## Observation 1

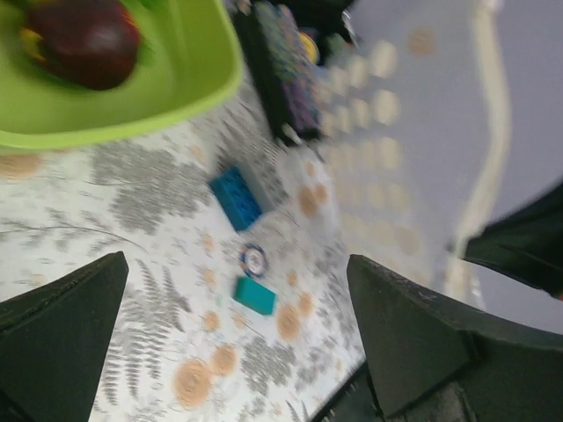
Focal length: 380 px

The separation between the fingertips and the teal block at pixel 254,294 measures 25.4 cm.
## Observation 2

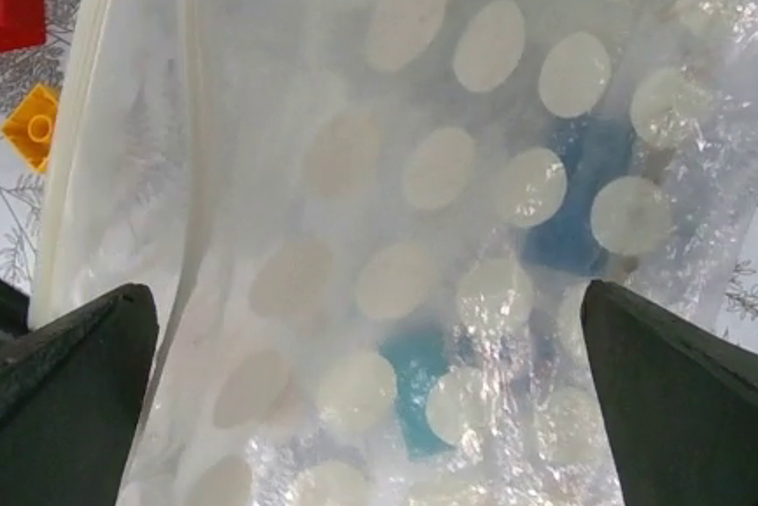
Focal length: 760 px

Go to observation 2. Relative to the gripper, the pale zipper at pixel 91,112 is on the left.
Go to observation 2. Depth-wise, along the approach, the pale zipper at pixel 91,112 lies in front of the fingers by 1.5 cm.
